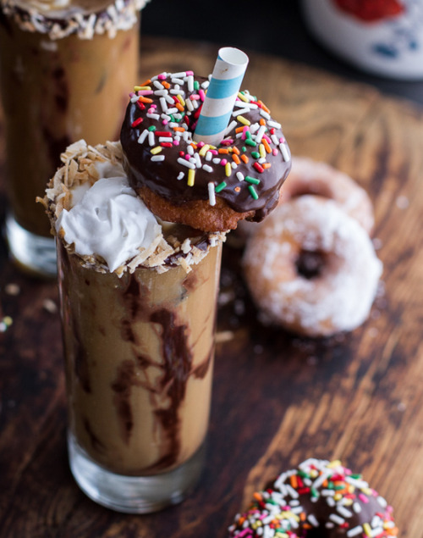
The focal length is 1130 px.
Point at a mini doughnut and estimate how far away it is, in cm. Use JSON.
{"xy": [202, 164], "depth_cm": 38.6}
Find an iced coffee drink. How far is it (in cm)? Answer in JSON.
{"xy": [133, 335], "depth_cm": 42.6}
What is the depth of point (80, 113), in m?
0.54
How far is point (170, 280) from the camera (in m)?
0.41
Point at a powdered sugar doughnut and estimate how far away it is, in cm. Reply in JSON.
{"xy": [312, 268], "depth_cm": 59.6}
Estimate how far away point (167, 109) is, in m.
0.40
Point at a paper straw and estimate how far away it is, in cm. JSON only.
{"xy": [221, 96], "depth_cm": 38.2}
